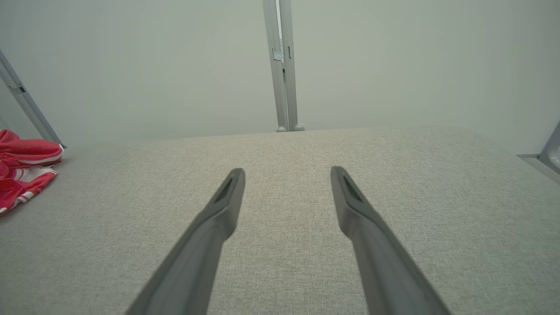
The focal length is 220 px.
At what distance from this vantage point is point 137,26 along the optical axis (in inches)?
25.61

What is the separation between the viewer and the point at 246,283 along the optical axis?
197 mm

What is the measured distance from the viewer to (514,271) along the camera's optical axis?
0.181 meters

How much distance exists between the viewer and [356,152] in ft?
1.184

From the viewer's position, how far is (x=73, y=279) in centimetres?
21.6

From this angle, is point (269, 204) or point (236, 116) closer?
point (269, 204)

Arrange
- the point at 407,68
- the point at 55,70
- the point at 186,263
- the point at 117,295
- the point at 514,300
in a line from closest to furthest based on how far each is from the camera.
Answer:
the point at 186,263 → the point at 514,300 → the point at 117,295 → the point at 407,68 → the point at 55,70

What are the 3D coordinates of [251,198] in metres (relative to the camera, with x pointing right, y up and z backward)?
(-0.037, -0.055, -0.284)

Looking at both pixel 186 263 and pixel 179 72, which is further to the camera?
pixel 179 72

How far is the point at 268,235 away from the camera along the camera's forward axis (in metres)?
0.235

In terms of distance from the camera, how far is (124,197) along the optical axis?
0.314m

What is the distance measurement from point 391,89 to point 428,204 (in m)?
0.552

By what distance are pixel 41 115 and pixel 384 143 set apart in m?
1.269

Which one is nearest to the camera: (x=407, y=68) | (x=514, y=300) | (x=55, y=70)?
(x=514, y=300)

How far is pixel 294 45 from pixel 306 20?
0.073 meters

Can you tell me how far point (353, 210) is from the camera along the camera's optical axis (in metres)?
0.081

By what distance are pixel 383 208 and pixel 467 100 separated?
2.303ft

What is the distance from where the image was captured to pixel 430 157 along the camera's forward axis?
1.089 feet

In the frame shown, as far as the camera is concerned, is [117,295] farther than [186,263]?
Yes

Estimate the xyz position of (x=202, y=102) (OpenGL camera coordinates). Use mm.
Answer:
(-277, 193, -770)

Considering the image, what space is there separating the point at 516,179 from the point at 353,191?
0.344 meters

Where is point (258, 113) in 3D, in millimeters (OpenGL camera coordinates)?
(-77, 154, -777)

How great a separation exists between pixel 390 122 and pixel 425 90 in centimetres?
14.2
